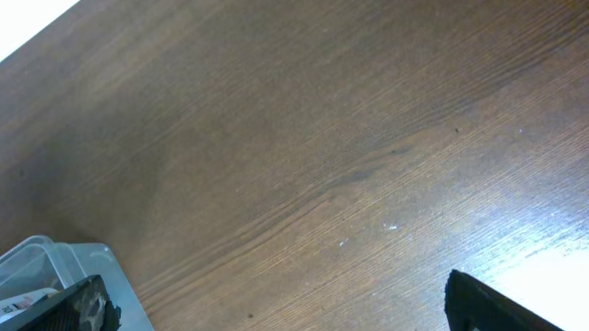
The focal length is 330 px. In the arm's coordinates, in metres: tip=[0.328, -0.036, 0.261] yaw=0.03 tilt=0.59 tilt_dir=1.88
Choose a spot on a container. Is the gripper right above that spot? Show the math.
Container: pixel (43, 263)
Going straight down, the gripper lands at: (309, 240)
Gap right in the picture ≈ -0.263 m
Gap up in the picture ≈ -0.024 m
Picture right, in the arm's axes = (cos(yaw), sin(yaw)) = (cos(0.03), sin(0.03)) = (1.000, 0.030)
Picture up, in the arm's axes = (-sin(yaw), cos(yaw)) = (-0.030, 1.000)
Move = gap right · picture right + gap up · picture up = -0.263 · (1.000, 0.030) + (-0.024) · (-0.030, 1.000) = (-0.262, -0.032) m
Target = tip + move = (0.328, -0.036) + (-0.262, -0.032) = (0.066, -0.068) m
Distance to move = √((-0.262)² + (-0.032)²) = 0.264 m
Lined up (within 0.02 m)? 0.264 ≥ 0.02, so no
